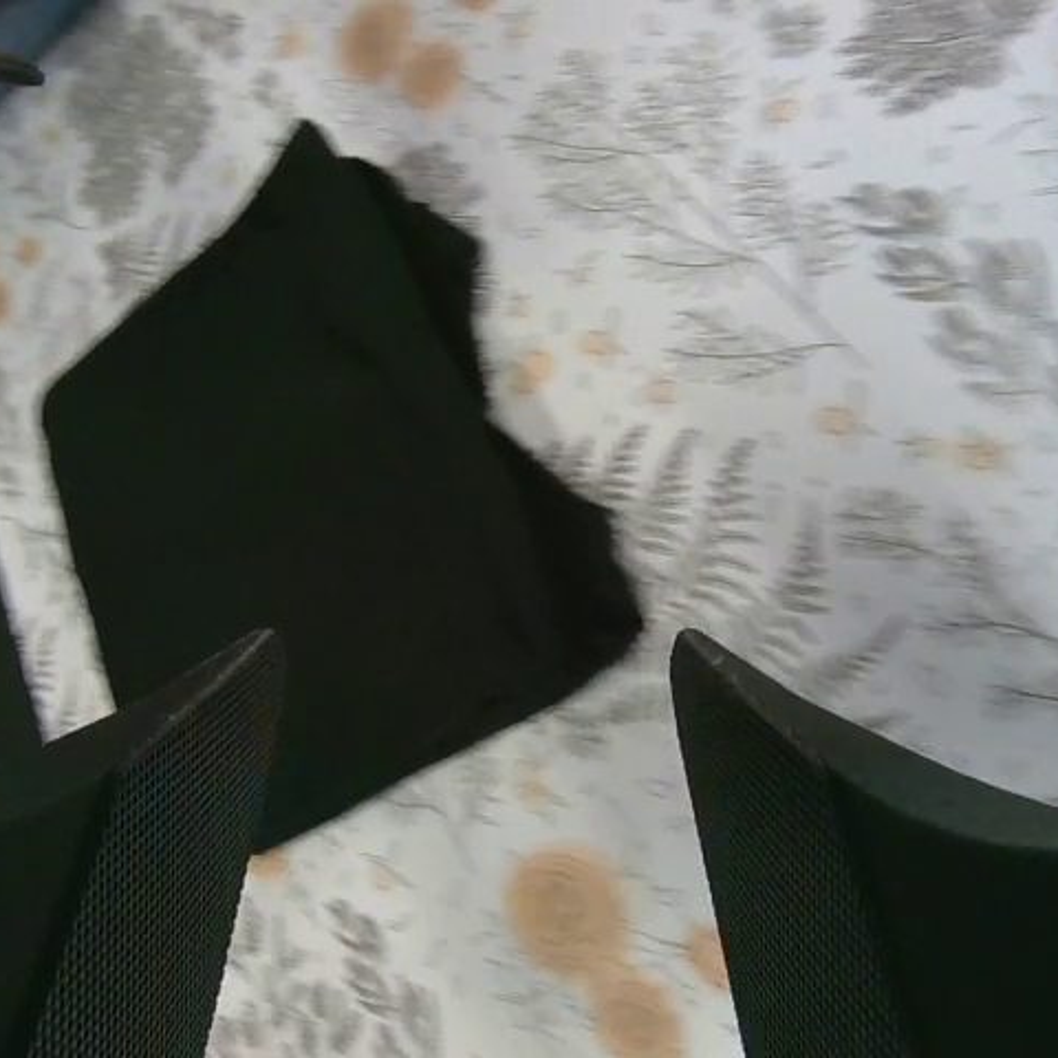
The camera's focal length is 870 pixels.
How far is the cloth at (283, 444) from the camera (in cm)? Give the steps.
Real size ~ 22.8 cm
Edge pixels: (197, 261), (434, 761)
Size in pixels = sqrt((434 - 197)**2 + (761 - 261)**2) = 553 px
Distance = focal length * real size / size in pixels = 870 * 22.8 / 553 = 35.9 cm
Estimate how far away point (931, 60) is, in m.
0.263
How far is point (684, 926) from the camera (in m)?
0.278
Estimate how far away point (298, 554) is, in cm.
34.2
